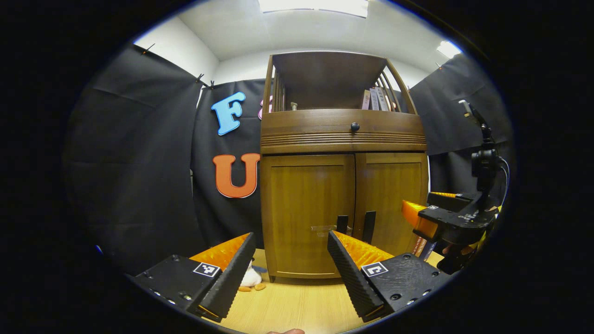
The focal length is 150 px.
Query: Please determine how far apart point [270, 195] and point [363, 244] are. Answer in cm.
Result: 33.9
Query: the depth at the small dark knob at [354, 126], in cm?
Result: 38.4
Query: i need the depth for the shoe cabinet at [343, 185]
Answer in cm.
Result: 39.7
